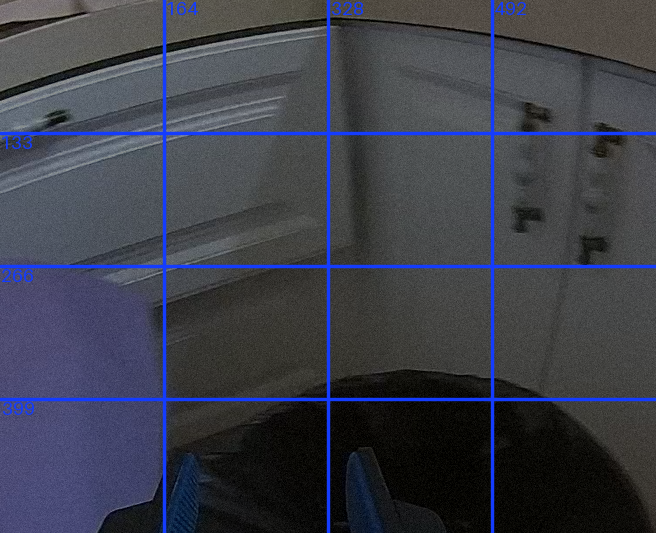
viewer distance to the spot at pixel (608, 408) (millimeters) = 445
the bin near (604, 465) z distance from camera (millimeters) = 260
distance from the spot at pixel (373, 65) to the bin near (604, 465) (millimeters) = 538
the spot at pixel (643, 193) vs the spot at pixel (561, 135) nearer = spot at pixel (643, 193)
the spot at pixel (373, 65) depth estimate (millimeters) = 648
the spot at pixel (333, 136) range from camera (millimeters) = 698
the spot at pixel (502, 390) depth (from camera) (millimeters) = 319
